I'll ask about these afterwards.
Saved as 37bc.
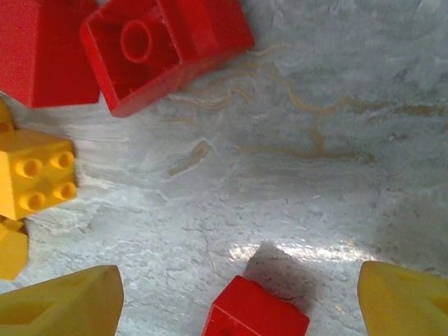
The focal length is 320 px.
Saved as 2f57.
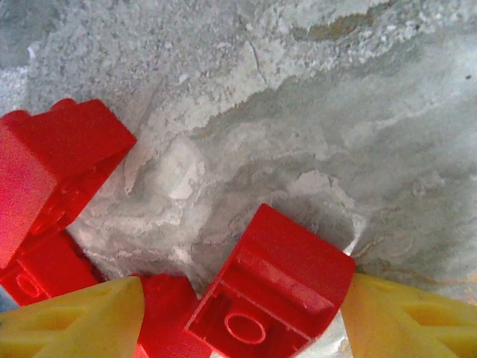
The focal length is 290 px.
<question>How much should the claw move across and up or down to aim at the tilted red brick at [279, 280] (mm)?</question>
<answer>Right: 10 millimetres and up: 15 millimetres.</answer>
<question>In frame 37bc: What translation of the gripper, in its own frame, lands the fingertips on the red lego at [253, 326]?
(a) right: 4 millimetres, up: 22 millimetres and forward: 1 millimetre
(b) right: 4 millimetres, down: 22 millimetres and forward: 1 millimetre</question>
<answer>(b) right: 4 millimetres, down: 22 millimetres and forward: 1 millimetre</answer>
